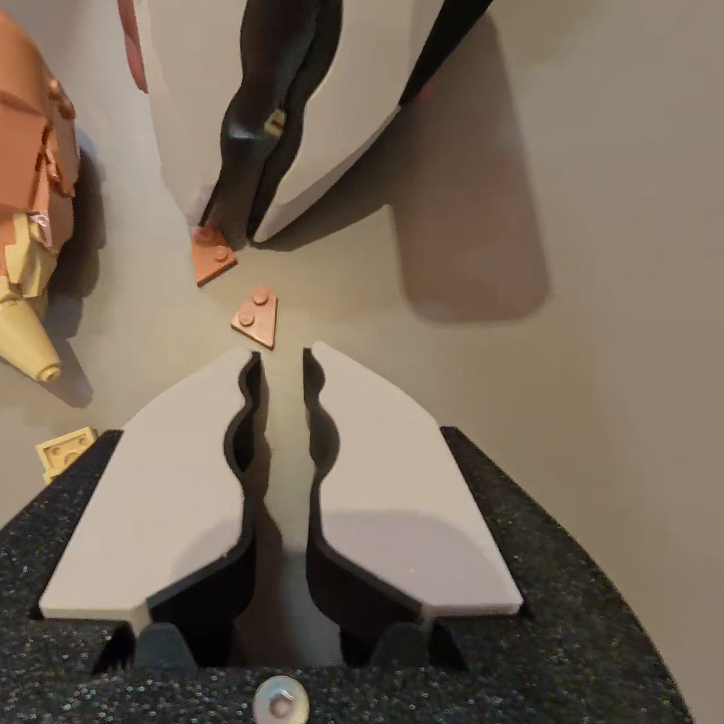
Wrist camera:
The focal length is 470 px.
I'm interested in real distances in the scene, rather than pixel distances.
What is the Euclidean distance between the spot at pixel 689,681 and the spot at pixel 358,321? 5.5in
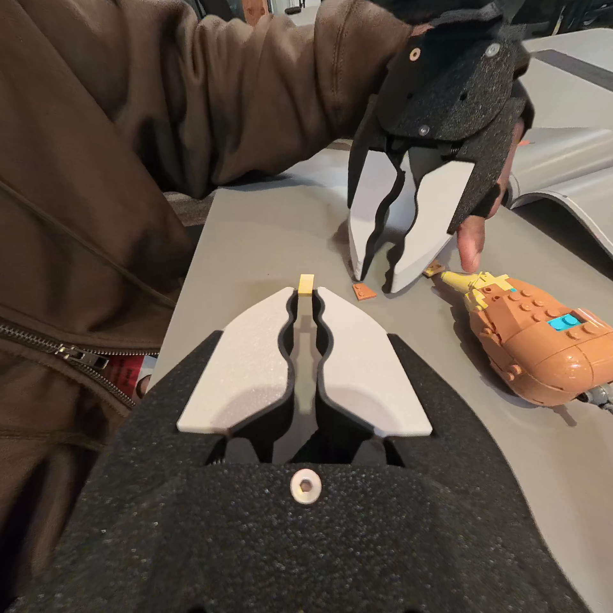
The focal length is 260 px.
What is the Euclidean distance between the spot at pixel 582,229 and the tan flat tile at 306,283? 10.3in
